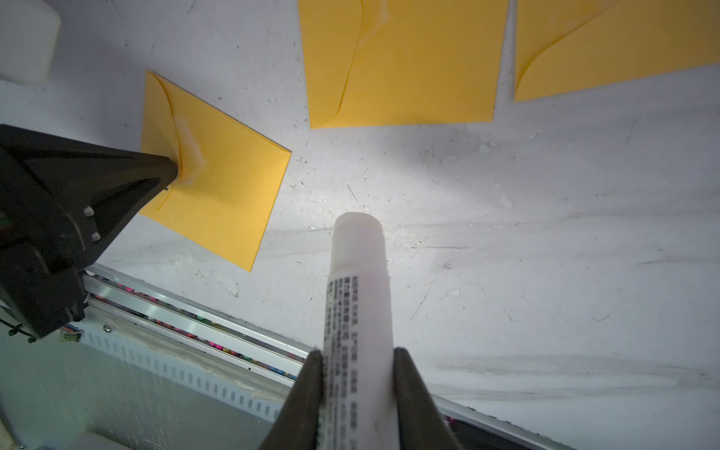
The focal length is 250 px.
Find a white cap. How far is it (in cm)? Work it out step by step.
Position in the image: (358, 238)
Edge pixels: (331, 242), (384, 240)
Apparent span = √((384 - 331)² + (242 - 240)²) = 53 px
Actual span ≈ 2.1 cm
Depth = focal length · actual span / apparent span = 250 · 2.1 / 53 = 9.9 cm
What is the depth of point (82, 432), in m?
0.41
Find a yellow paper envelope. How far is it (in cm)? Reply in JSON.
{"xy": [586, 44], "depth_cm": 12.6}
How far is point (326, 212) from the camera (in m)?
0.19
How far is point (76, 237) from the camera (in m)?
0.12
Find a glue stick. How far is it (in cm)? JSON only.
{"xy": [358, 408], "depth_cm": 6.8}
